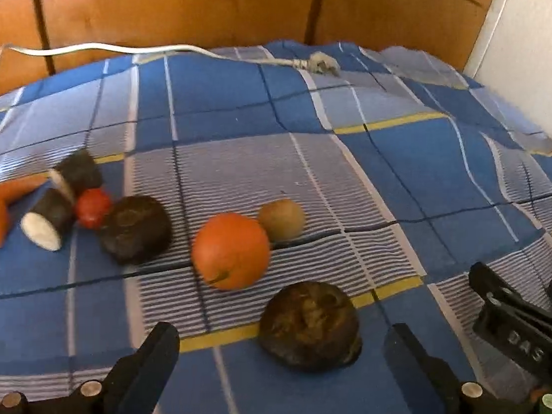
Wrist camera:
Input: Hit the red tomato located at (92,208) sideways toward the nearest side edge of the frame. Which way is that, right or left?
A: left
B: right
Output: A
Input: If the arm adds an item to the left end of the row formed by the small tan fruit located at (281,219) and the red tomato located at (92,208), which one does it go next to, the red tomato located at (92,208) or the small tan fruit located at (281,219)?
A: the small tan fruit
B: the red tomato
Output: B
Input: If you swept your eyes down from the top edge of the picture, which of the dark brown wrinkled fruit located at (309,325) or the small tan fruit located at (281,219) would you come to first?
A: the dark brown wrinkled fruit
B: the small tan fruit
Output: B
